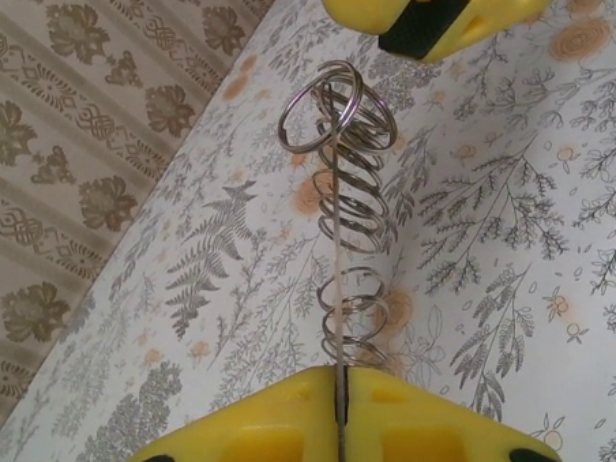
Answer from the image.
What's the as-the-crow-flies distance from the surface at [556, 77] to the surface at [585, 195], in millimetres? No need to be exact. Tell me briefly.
Close to 100 mm.
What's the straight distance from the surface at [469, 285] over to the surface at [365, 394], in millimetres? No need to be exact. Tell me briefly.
About 233 mm apart.
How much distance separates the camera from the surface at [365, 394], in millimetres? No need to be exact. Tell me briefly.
Approximately 82 mm.
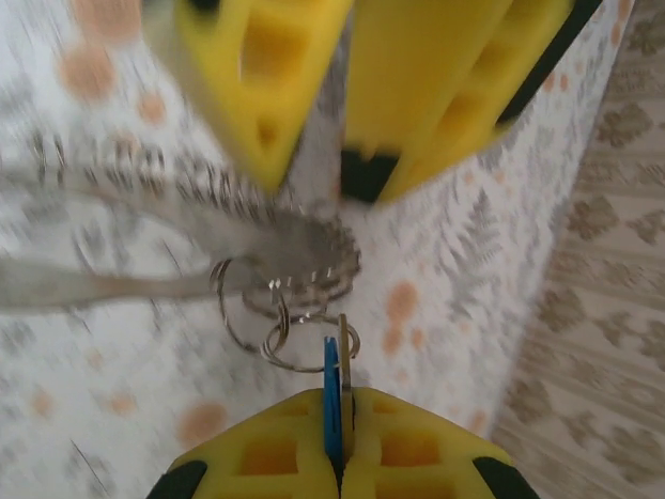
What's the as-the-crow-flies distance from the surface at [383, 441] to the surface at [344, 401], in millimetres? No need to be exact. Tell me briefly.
Close to 11 mm.
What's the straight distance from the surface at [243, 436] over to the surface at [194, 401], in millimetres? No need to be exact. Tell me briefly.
About 279 mm apart.
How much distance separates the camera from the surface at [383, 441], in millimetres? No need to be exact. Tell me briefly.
Approximately 71 mm.
